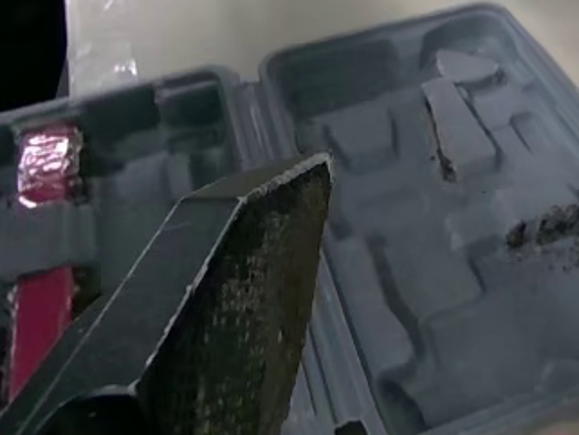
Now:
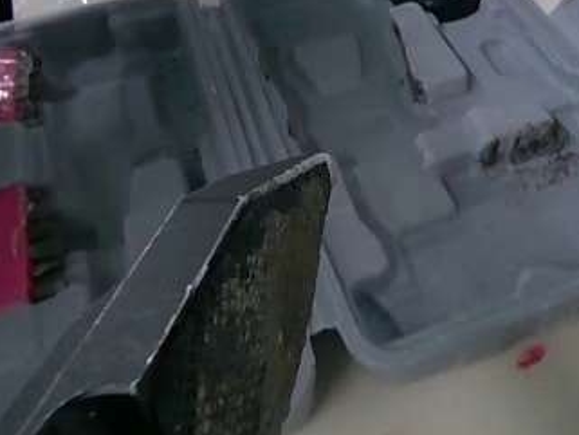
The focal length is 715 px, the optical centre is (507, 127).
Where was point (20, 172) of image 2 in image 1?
[68, 251]
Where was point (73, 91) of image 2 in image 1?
[119, 165]
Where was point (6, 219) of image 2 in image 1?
[53, 300]
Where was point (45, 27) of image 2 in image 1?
[97, 103]
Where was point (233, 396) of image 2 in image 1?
on the gripper
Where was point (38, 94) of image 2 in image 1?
[87, 171]
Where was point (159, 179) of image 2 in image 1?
hidden
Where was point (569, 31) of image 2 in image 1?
out of view
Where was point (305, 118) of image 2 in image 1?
[338, 196]
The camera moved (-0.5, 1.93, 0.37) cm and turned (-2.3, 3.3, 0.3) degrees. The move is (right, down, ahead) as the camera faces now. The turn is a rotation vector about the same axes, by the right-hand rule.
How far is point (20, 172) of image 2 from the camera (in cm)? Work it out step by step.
Match in image 1: (68, 251)
Lens distortion: small
With the camera's turn undone = (68, 251) rotated by (2.3, -3.3, -0.3) degrees = (13, 228)
Disparity in y = 228 - 172 = 56 px
Pixels from centre = 228 - 127 = 101 px
Depth = (focal length · move down - pixels from centre · move ahead) / disparity = (715 · 1.93 - 101 · 0.37) / 56 = (1379.95 - 37.37) / 56 = 1342.58 / 56 = 24.0 cm
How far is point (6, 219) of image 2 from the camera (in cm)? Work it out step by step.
Match in image 1: (53, 300)
Lens distortion: too large to triangulate
Depth ≈ 21.9 cm
